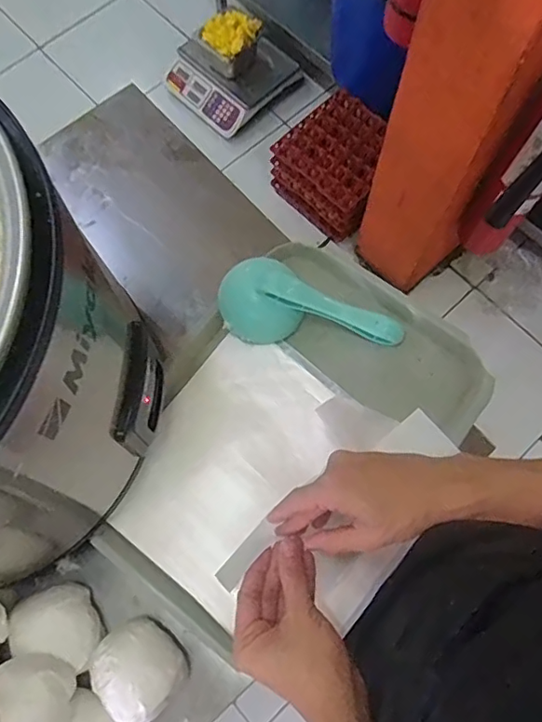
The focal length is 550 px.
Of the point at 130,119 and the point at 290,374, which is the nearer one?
the point at 290,374

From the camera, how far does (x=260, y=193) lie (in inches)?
67.73

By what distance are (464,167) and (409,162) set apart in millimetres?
131

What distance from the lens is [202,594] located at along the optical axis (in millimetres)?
538

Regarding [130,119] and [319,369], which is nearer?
[319,369]

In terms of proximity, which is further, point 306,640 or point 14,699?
point 14,699

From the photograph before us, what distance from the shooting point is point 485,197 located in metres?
1.161

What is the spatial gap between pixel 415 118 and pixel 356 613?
92.5cm

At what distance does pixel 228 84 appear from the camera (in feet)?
5.543

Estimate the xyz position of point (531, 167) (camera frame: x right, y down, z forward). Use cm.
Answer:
(48.6, -36.2, 101.7)

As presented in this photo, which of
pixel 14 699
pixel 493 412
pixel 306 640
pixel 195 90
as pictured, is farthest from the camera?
pixel 195 90

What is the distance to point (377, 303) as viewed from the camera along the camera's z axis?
2.068 ft

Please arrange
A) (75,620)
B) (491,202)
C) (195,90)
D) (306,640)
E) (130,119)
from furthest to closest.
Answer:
1. (195,90)
2. (491,202)
3. (130,119)
4. (75,620)
5. (306,640)

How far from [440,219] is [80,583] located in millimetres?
1114

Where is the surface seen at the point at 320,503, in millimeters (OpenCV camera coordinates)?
(39, 111, 421)

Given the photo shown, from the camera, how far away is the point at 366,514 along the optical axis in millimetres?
405

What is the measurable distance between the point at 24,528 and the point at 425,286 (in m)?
1.335

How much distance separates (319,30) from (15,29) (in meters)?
1.087

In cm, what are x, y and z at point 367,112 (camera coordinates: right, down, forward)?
(27.0, -69.7, 152.5)

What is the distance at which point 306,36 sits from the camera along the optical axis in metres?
1.816

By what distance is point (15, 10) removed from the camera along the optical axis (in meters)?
1.995

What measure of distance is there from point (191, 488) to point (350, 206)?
1091 millimetres

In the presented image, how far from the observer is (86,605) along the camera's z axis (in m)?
0.532
